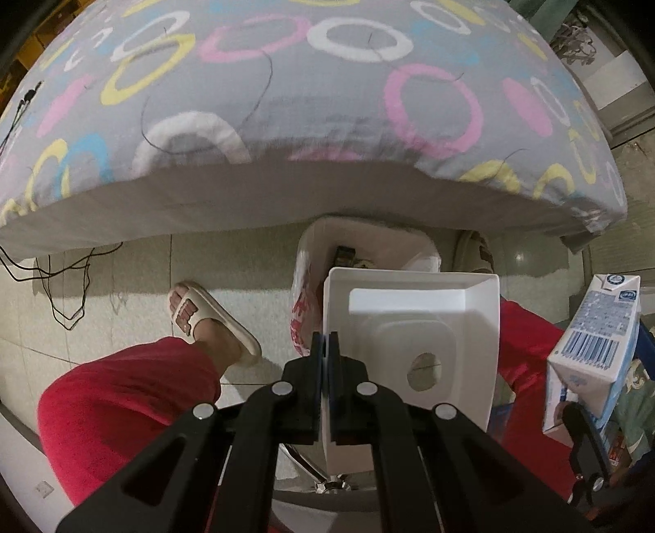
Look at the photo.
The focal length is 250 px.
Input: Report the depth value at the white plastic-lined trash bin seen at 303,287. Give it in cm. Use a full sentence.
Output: The distance between the lens and the white plastic-lined trash bin seen at 303,287 is 36.8 cm.
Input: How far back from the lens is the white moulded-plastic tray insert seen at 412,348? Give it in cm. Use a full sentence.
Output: From where the picture was taken, the white moulded-plastic tray insert seen at 412,348 is about 11.1 cm away.
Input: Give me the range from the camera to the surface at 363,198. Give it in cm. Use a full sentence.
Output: Relative to the camera, the surface at 363,198 sits at a depth of 27.9 cm.
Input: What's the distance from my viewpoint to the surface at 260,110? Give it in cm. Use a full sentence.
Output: The distance from the camera to the surface at 260,110 is 14.6 cm.
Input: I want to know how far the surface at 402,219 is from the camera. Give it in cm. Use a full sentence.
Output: Measured from the camera, the surface at 402,219 is 37.6 cm away.
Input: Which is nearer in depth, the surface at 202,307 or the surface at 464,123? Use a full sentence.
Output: Looking at the surface at 202,307 and the surface at 464,123, what sits nearer the lens is the surface at 464,123.
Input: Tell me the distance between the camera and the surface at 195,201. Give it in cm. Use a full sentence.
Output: The camera is separated from the surface at 195,201 by 23.4 cm.
